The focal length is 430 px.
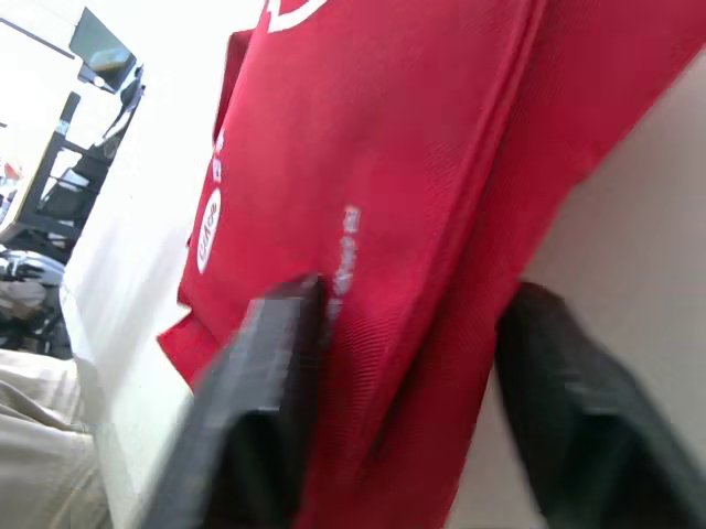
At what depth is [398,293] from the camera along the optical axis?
0.075 metres

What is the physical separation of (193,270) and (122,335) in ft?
0.696

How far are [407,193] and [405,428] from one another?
0.043 m

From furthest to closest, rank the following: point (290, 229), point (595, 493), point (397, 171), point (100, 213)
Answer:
point (100, 213), point (290, 229), point (397, 171), point (595, 493)

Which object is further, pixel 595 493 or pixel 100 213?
pixel 100 213

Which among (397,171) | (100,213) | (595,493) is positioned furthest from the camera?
(100,213)

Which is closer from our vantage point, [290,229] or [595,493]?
[595,493]

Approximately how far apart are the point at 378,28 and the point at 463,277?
2.36 inches

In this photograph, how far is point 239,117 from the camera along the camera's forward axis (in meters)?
0.139

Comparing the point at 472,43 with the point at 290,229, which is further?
the point at 290,229

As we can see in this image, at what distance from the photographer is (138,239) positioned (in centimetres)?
37.1

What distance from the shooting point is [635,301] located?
0.088m

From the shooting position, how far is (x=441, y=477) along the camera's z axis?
0.078 metres

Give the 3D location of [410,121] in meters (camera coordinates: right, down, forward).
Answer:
(0.011, -0.026, 0.081)

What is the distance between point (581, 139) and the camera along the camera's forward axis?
69mm

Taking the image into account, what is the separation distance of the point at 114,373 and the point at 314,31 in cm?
31.4

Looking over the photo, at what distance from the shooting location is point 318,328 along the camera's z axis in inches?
3.41

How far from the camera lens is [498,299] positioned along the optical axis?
2.82 inches

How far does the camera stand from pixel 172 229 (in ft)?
1.035

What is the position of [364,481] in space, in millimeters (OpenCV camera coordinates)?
(2, 41, 79)

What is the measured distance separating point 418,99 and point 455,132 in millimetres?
13

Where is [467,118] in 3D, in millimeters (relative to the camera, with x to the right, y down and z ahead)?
(19, -23, 69)

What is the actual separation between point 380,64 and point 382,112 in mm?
11
